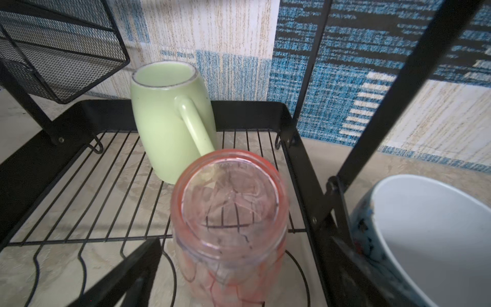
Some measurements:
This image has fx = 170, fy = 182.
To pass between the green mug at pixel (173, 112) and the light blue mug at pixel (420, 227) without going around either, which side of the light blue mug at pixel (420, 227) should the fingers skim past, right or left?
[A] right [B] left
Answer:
[B]
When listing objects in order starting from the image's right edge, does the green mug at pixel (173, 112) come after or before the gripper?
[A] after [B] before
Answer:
[A]
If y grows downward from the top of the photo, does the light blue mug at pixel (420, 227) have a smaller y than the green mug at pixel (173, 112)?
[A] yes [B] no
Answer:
[B]
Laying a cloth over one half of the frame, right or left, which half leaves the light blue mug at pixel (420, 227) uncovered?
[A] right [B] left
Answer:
[B]
